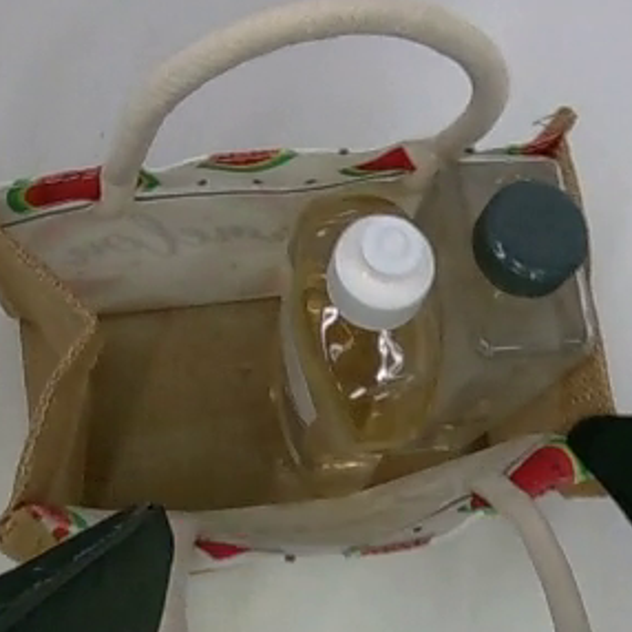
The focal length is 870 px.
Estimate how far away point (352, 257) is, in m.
0.25
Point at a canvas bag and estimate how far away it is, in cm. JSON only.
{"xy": [164, 403], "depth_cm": 40.5}
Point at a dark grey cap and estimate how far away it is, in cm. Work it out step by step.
Position in the image: (529, 239)
Edge pixels: (490, 280), (571, 198)
Span in the image = sqrt((571 - 490)^2 + (280 - 198)^2) = 115 px
True span ≈ 3.7 cm
Depth = focal length * true span / span in the image = 870 * 3.7 / 115 = 28.0 cm
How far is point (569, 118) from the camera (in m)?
0.30
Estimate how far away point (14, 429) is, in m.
0.39
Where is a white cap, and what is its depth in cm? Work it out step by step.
Position in the image: (378, 310)
Edge pixels: (358, 324), (404, 218)
Span in the image = sqrt((404 - 358)^2 + (324 - 218)^2) = 116 px
True span ≈ 3.4 cm
Depth = focal length * true span / span in the image = 870 * 3.4 / 116 = 25.5 cm
